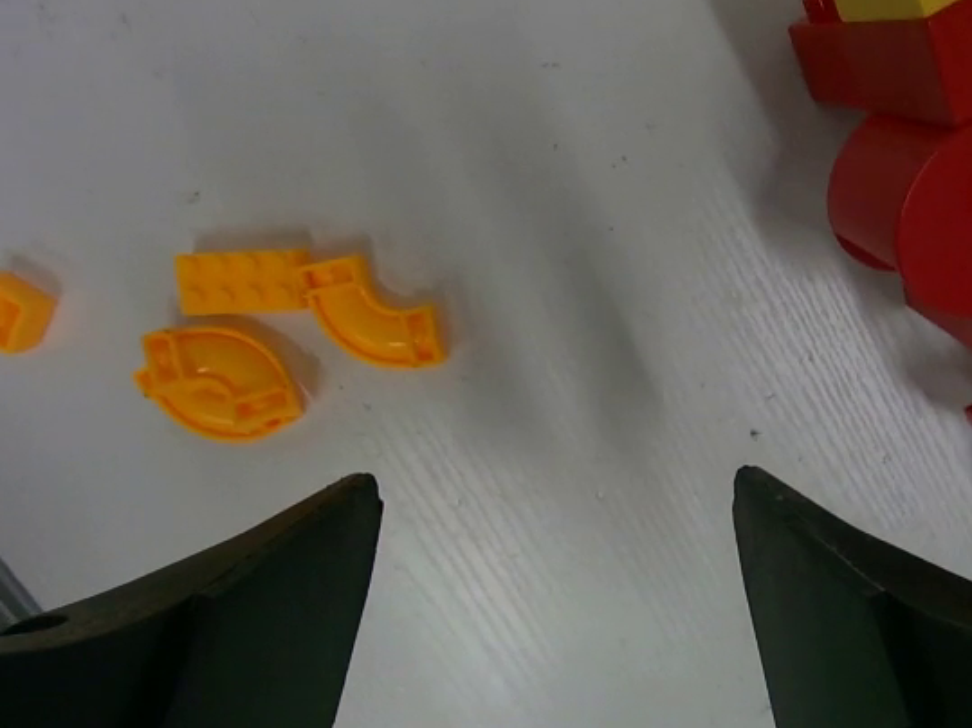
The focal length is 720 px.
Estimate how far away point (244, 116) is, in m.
0.181
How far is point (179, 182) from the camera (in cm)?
18.5
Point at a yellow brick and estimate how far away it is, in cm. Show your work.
Pixel: (222, 282)
Edges: (179, 285), (297, 279)
Span in pixels = √((297 - 179)² + (285 - 279)²) = 118 px
Physical span ≈ 3.1 cm
Distance from the camera = focal length · physical span / span in pixels = 720 · 3.1 / 118 = 18.9 cm
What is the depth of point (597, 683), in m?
0.217
